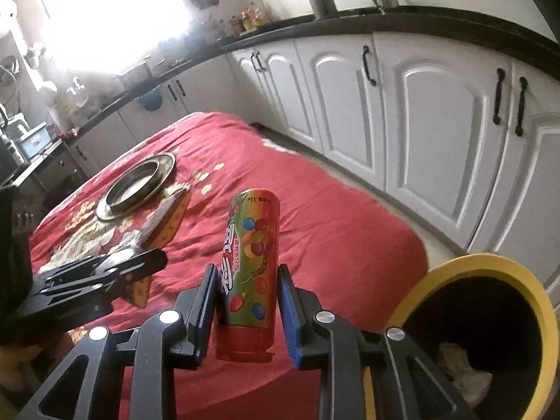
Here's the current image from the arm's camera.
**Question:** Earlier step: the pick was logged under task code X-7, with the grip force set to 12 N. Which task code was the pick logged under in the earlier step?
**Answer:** The pick was logged under task code X-7.

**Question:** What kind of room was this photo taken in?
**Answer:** It was taken in a kitchen.

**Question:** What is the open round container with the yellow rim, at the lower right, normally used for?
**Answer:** Holding rubbish

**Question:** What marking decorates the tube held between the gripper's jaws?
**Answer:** Colourful round candy shapes

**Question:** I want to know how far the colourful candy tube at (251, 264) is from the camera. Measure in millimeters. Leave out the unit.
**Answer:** 110

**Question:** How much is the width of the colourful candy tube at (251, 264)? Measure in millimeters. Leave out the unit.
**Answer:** 27

